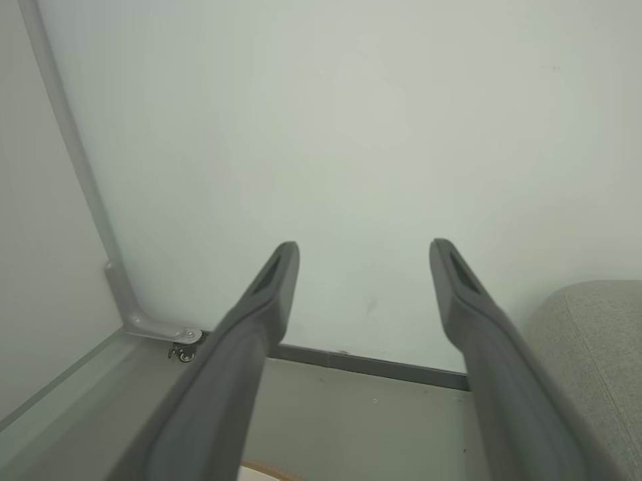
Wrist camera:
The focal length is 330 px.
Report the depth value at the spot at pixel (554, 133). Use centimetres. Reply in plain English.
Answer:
The camera depth at the spot at pixel (554, 133) is 40.2 cm.
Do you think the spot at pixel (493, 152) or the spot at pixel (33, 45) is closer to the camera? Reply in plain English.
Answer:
Of the spot at pixel (493, 152) and the spot at pixel (33, 45), the one in front from the camera's view is the spot at pixel (493, 152).
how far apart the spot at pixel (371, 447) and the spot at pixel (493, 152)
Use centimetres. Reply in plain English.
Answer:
In the real scene, the spot at pixel (371, 447) and the spot at pixel (493, 152) are separated by 53.6 cm, point to point.
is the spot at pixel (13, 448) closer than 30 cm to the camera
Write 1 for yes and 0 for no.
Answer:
0
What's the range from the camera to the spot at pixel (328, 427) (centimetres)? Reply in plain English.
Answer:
From where the picture was taken, the spot at pixel (328, 427) is about 62.5 cm away.
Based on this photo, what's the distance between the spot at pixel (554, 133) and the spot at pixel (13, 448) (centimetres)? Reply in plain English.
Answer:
From the spot at pixel (554, 133) to the spot at pixel (13, 448) it is 104.5 cm.
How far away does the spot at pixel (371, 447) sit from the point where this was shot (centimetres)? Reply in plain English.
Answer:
The photo places the spot at pixel (371, 447) at a depth of 58.2 cm.
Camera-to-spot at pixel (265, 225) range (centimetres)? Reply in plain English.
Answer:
The depth of the spot at pixel (265, 225) is 63.1 cm.
